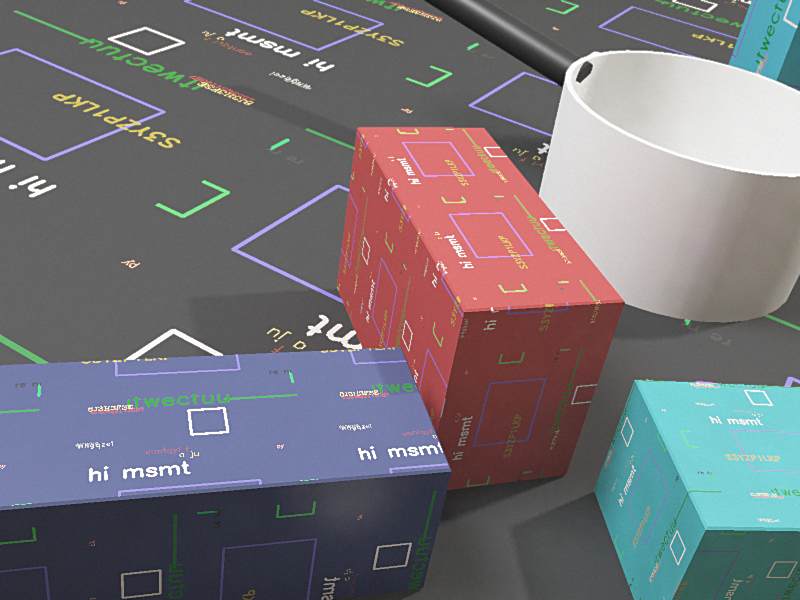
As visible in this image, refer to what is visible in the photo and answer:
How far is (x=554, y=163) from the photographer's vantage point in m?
0.560

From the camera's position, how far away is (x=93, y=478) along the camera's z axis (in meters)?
0.293

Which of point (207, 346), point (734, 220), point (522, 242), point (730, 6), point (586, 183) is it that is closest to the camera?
point (522, 242)

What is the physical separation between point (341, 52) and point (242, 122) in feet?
0.568

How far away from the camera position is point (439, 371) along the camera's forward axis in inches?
14.52

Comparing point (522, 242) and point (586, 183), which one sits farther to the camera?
point (586, 183)

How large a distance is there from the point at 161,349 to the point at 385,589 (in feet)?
0.550

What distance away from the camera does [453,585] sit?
0.359 meters

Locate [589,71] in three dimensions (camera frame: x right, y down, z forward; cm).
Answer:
(11.9, -14.3, 59.3)

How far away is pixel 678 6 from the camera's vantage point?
1068 mm

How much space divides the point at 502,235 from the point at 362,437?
0.368ft

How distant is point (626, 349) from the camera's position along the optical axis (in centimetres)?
50.2

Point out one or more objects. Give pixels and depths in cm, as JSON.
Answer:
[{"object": "pot", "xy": [660, 197], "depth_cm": 49.9}]

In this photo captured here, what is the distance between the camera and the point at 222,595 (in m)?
0.328

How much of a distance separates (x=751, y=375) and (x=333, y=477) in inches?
11.12

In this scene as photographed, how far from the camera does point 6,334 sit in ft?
1.444

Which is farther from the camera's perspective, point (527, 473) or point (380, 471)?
point (527, 473)

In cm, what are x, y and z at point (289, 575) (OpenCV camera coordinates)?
(-3.9, 9.6, 33.0)
